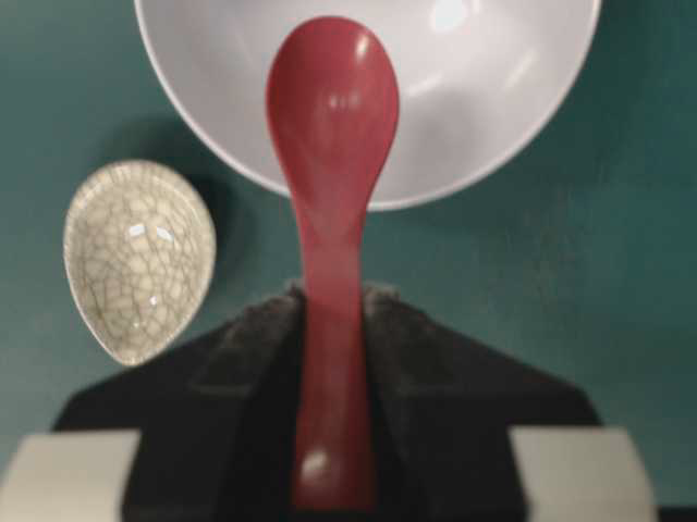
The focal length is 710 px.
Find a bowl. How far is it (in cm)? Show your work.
Pixel: (138, 239)
Endpoints: (84, 182), (189, 322)
Apparent size = sqrt((189 - 84)^2 + (322 - 182)^2) = 175 px
Real size ≈ 7.1 cm
Depth = focal length * real size / apparent size = 710 * 7.1 / 175 = 28.8 cm
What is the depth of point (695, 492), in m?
0.34
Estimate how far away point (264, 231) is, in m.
0.32
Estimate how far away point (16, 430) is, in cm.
33.8
